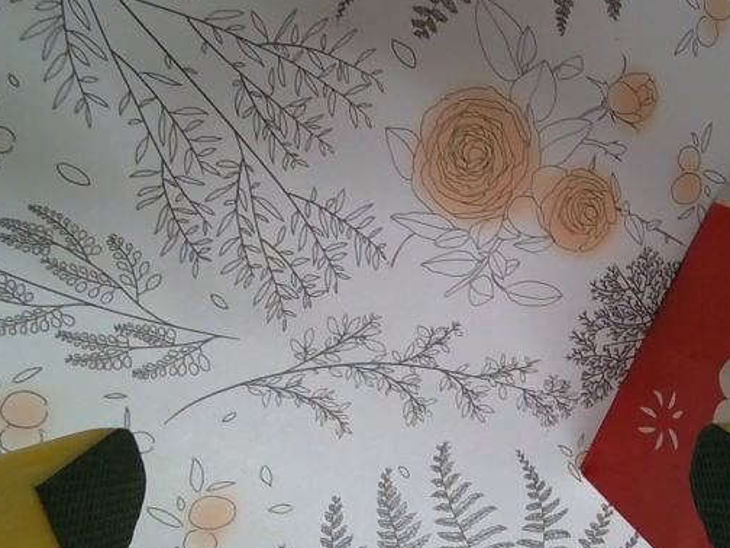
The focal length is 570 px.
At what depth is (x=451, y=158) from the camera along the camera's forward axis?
16.3 cm

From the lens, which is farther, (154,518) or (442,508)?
(442,508)

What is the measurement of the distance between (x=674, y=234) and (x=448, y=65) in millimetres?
101

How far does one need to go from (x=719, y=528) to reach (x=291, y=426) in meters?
0.114

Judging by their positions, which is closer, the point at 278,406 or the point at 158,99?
the point at 158,99

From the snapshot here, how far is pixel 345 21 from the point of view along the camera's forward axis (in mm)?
147

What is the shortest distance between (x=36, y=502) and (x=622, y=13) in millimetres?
186

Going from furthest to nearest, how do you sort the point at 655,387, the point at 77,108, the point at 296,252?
the point at 655,387 → the point at 296,252 → the point at 77,108

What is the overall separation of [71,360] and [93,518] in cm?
7.5

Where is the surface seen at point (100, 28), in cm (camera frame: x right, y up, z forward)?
(-6.3, 5.9, 13.5)

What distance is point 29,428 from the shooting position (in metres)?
0.153

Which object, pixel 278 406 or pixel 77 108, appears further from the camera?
pixel 278 406

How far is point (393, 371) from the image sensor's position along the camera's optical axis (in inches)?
6.85

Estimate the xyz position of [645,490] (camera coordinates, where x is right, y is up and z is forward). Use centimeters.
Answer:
(8.8, -6.8, 17.3)

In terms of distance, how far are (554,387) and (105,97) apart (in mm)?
160

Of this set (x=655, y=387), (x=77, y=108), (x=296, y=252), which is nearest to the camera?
(x=77, y=108)

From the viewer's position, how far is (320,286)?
162 millimetres

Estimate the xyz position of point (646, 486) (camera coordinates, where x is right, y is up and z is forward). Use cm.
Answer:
(8.8, -6.6, 17.3)

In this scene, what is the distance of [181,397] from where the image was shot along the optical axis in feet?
0.526

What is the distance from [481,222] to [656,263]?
0.070 m

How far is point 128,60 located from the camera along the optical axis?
0.454 ft

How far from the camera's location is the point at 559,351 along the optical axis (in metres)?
0.187

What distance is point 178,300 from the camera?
6.07 inches
